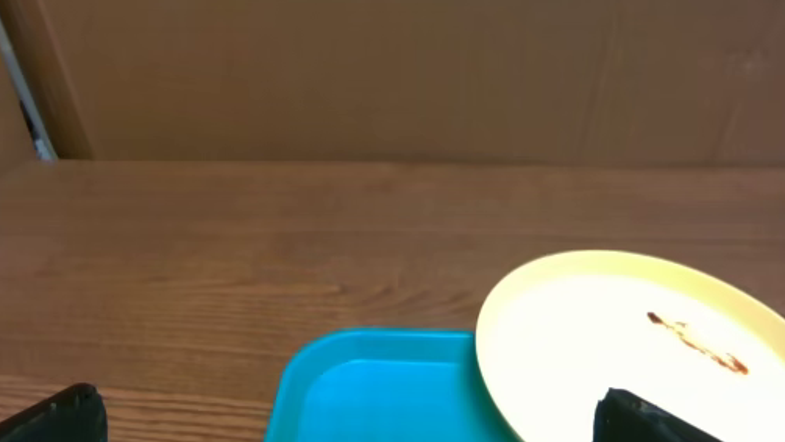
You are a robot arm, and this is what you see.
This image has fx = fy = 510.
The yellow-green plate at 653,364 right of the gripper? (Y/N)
Y
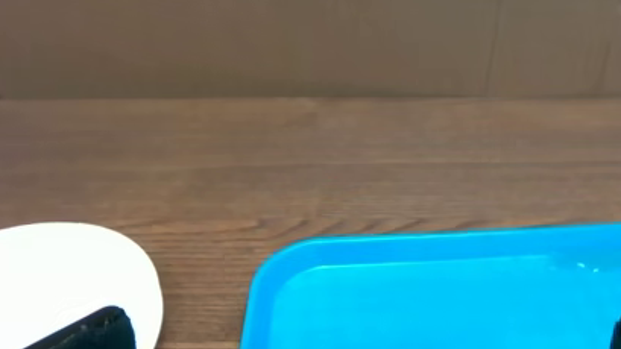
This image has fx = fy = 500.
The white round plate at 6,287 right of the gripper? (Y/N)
N
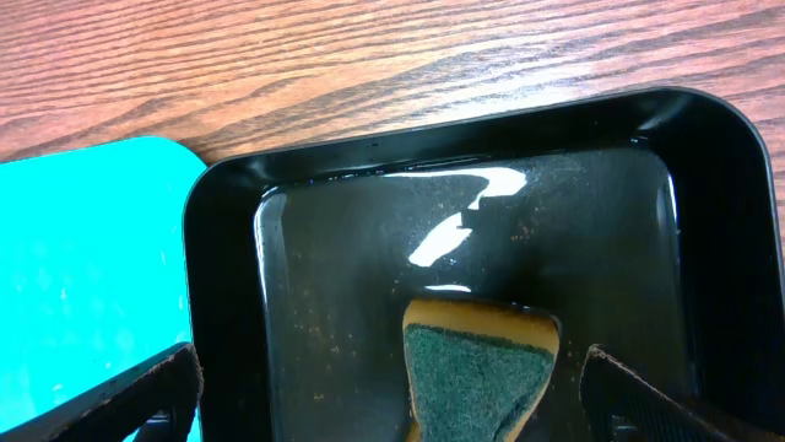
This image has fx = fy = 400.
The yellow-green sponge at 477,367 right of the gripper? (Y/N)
Y
